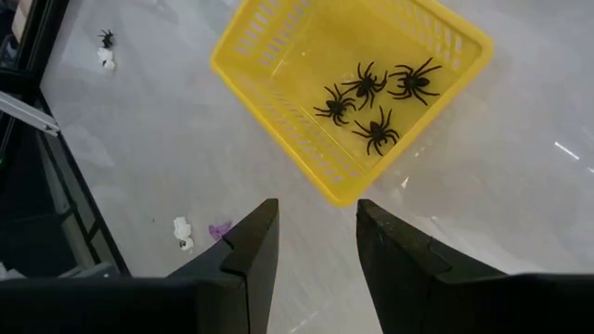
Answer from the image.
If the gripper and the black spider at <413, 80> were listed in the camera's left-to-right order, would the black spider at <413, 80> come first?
No

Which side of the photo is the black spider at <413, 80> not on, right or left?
Left

